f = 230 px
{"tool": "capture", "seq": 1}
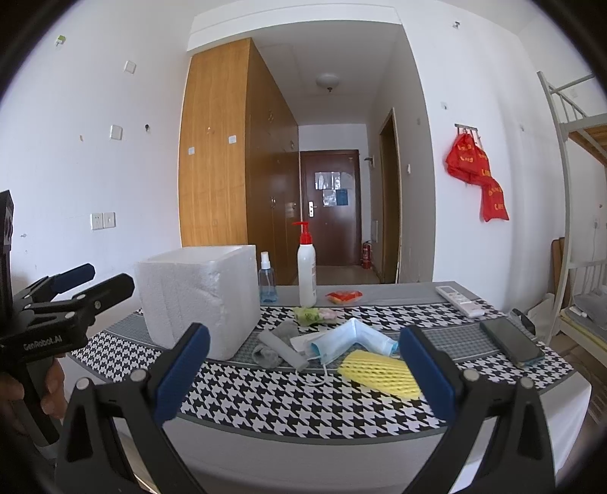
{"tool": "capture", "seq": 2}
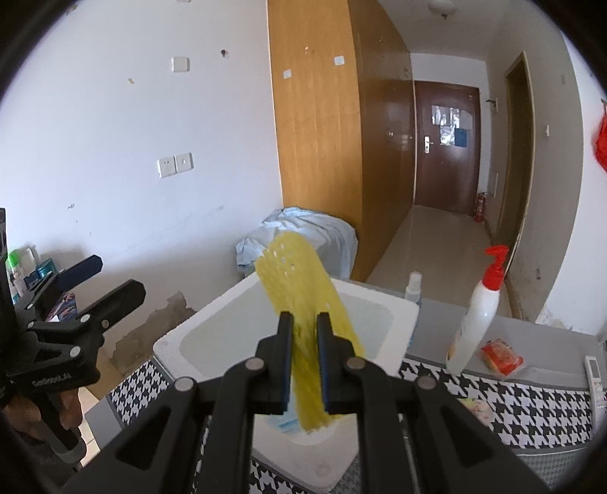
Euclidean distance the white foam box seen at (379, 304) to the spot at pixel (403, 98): 2.74 m.
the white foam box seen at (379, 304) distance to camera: 0.20 m.
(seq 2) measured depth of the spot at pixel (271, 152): 1.40 m.
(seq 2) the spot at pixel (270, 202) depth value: 1.52 m.
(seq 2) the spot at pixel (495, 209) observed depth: 2.09 m.
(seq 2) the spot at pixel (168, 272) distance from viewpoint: 1.00 m.
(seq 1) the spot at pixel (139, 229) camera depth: 1.20 m.
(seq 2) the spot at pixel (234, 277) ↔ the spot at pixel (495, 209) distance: 2.95 m.
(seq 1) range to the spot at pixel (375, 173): 3.19 m.
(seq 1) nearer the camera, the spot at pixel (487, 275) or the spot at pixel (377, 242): The spot at pixel (487, 275).
